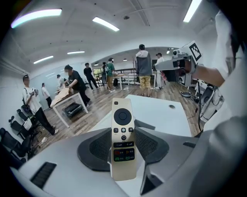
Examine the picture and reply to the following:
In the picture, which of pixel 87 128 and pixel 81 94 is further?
pixel 81 94

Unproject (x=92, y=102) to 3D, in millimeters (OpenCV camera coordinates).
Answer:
(-1242, 142, 2207)

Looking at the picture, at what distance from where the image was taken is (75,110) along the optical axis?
157.6cm

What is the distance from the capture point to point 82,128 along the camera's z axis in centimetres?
116.2

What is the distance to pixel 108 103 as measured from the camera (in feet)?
6.80

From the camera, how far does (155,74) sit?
2598 millimetres

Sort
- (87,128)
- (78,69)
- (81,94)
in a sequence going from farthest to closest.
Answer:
(78,69), (81,94), (87,128)

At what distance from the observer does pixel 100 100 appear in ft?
7.71

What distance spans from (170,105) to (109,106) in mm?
1718

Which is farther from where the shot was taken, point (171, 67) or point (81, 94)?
point (81, 94)

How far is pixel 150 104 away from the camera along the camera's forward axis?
485mm

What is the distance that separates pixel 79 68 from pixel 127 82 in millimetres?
4273

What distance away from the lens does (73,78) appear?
134.8 centimetres

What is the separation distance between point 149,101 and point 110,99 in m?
1.93

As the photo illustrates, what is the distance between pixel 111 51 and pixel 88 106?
373.4 centimetres

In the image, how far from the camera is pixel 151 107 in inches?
17.51

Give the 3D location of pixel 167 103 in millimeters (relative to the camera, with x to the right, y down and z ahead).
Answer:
(396, 38, 450)
